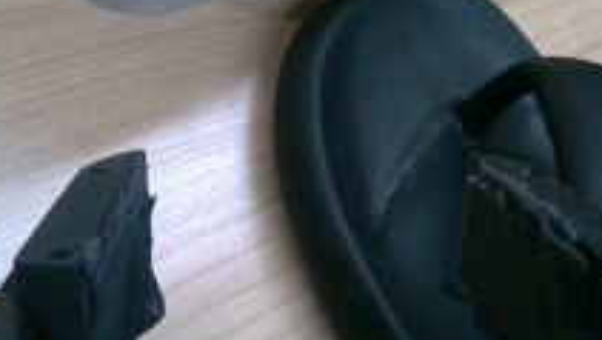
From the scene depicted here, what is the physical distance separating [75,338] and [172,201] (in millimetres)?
94

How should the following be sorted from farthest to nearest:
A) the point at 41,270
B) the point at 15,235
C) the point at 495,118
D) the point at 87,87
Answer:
the point at 495,118
the point at 87,87
the point at 15,235
the point at 41,270

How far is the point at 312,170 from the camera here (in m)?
0.17

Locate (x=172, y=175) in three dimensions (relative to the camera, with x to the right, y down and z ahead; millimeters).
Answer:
(-35, 2, 168)

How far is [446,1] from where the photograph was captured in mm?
207

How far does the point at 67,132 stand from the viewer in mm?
160

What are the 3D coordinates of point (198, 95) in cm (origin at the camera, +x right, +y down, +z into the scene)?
(-3.0, -2.2, 18.0)

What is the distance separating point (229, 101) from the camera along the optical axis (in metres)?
0.18

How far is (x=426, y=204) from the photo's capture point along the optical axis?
0.18m

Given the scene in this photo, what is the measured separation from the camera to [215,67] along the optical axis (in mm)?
186

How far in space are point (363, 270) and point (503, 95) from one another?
0.07 metres

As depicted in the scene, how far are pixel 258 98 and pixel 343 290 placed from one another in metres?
0.07

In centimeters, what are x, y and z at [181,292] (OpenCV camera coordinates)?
(-3.1, 3.2, 15.6)

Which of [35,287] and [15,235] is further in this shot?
[15,235]

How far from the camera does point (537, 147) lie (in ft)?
0.65

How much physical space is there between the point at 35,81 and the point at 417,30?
115 mm

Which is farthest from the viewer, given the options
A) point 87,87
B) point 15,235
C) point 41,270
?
point 87,87

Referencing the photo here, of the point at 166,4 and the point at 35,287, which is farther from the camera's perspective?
the point at 166,4

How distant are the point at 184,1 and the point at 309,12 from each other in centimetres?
3.9

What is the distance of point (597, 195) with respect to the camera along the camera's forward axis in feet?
0.49

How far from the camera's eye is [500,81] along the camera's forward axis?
0.18 m

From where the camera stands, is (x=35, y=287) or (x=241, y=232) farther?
(x=241, y=232)

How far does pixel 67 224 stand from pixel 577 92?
13.2 cm
